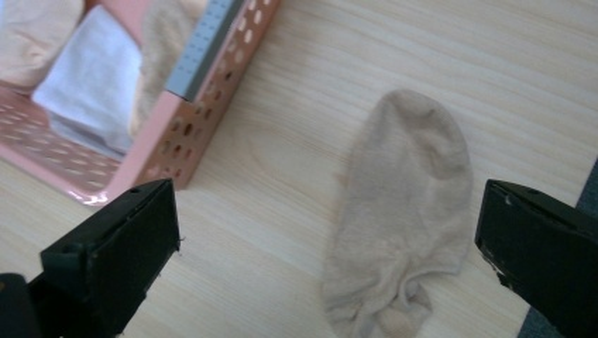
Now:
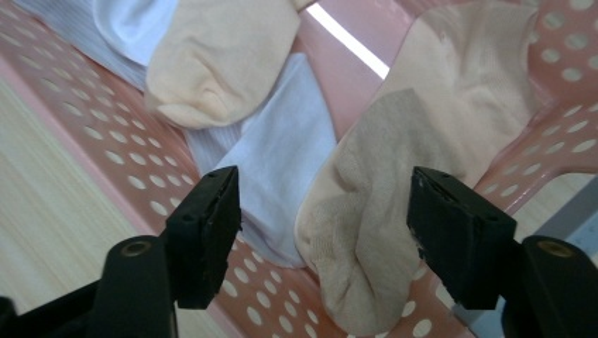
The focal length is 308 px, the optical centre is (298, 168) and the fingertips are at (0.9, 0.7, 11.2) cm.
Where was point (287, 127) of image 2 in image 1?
[95, 56]
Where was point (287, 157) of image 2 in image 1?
[103, 78]
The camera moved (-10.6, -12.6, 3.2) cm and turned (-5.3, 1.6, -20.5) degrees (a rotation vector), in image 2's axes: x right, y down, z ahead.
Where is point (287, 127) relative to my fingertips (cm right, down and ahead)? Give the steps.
In image 1: (95, 56)
Lens distortion: small
Without the rotation = (95, 56) rotated by (5.3, -1.6, 20.5) degrees = (133, -51)
Disparity in y = -51 − 127 = -178 px
Pixels from centre = -51 − 168 = -219 px
Depth = (focal length × move down − pixels from centre × move ahead) ÷ disparity = (308 × (-12.6) − (-219) × 3.2) ÷ (-178) = (-3880.8 − (-700.8)) ÷ (-178) = -3180 ÷ (-178) = 17.9 cm
Right of the camera = (x − centre x) × depth ÷ focal length = (287 − 298) × 17.9 ÷ 308 = -0.6 cm
Down from the camera = (y − centre y) × depth ÷ focal length = (127 − 168) × 17.9 ÷ 308 = -2.4 cm
Offset = (right, down, depth) − fingertips = (-0.6, -2.4, 17.9) − (0.9, 0.7, 11.2) = (-1.5, -3.1, 6.7) cm
Between the fingers? no
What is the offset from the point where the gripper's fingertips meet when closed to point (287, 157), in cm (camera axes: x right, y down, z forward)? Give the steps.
In image 1: (103, 78)
Lens distortion: small
Without the rotation = (103, 78) rotated by (5.3, -1.6, 20.5) degrees = (134, -24)
Disparity in y = -24 − 157 = -181 px
Pixels from centre = -24 − 168 = -192 px
Depth = (focal length × move down − pixels from centre × move ahead) ÷ disparity = (308 × (-12.6) − (-192) × 3.2) ÷ (-181) = (-3880.8 − (-614.4)) ÷ (-181) = -3266.4 ÷ (-181) = 18.0 cm
Right of the camera = (x − centre x) × depth ÷ focal length = (287 − 298) × 18.0 ÷ 308 = -0.6 cm
Down from the camera = (y − centre y) × depth ÷ focal length = (157 − 168) × 18.0 ÷ 308 = -0.6 cm
Offset = (right, down, depth) − fingertips = (-0.6, -0.6, 18.0) − (0.9, 0.7, 11.2) = (-1.5, -1.3, 6.8) cm
Between the fingers? no
